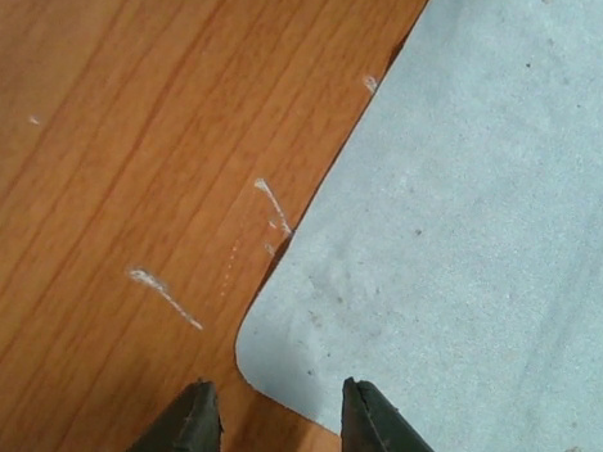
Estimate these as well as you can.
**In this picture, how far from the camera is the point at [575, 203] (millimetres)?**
Roughly 126 millimetres.

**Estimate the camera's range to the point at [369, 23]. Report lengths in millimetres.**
Depth: 120 millimetres.

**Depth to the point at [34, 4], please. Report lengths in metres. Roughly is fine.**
Depth: 0.11 metres.

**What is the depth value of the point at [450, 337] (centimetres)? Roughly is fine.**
Somewhere near 12 centimetres.

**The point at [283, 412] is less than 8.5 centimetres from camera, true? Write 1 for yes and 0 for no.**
0

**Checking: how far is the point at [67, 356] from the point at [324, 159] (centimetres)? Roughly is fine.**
7 centimetres or so.

